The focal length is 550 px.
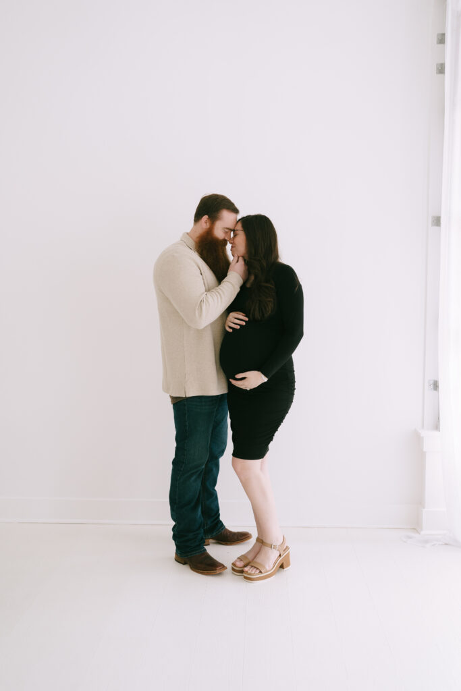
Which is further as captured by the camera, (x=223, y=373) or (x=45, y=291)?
(x=45, y=291)

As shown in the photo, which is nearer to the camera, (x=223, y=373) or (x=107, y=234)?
(x=223, y=373)

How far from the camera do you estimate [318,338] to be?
9.22 feet

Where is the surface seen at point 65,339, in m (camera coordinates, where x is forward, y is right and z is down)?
(2.92, -0.88, -0.03)

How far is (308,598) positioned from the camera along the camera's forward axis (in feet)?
7.18

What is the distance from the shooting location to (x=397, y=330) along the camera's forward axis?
280 centimetres

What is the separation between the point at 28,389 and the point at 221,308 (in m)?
1.36

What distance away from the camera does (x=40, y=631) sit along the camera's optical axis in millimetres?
1979

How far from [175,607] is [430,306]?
1.85m

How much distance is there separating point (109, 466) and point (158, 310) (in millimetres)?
1050

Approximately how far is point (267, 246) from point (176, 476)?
1083 millimetres

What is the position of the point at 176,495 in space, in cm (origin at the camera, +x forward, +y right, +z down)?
(244, -24, 67)

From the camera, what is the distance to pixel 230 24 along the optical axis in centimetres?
270

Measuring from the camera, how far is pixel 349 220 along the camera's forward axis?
2.75 meters

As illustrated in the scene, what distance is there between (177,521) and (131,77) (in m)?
2.18

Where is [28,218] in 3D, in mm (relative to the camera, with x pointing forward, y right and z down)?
(2871, -1066, -666)

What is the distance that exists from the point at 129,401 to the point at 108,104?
1539mm

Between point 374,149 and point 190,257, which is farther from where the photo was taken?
point 374,149

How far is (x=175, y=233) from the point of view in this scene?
279cm

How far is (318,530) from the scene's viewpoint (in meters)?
2.84

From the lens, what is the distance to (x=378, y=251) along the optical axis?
277 centimetres
